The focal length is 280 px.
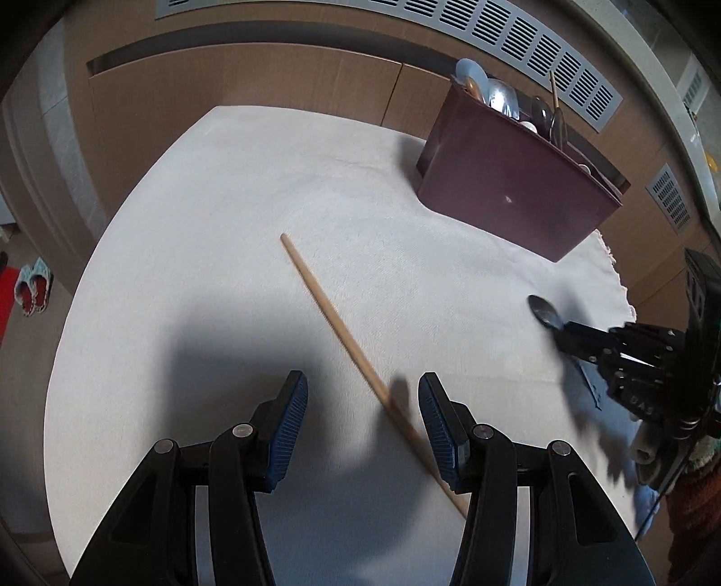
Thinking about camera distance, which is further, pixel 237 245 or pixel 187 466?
pixel 237 245

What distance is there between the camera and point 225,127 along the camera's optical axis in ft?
0.69

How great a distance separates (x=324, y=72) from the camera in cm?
22.1

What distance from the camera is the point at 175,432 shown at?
9.9cm

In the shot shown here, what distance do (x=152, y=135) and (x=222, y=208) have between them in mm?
275

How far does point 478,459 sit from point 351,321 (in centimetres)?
9.9

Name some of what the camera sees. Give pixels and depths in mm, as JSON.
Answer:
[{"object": "maroon utensil holder", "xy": [513, 180], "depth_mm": 176}, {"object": "white cloth", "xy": [225, 215], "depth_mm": 162}, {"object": "single wooden chopstick", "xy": [332, 320], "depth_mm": 149}]

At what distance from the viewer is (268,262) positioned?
15.5 centimetres

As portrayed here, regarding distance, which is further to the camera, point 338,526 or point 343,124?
point 343,124

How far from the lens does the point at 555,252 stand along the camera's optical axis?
230 millimetres

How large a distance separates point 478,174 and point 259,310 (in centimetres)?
17.9

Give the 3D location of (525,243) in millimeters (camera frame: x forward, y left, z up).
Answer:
(229, -157, 59)

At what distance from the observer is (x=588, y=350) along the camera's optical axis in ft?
0.50

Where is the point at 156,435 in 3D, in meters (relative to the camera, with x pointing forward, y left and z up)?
(0.095, 0.098, -0.063)

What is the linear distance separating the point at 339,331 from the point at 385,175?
154mm

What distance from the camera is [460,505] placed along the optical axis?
115mm

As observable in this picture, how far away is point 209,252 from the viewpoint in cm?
14.7

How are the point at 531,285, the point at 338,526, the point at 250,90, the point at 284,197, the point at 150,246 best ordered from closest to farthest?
the point at 338,526 < the point at 150,246 < the point at 284,197 < the point at 531,285 < the point at 250,90
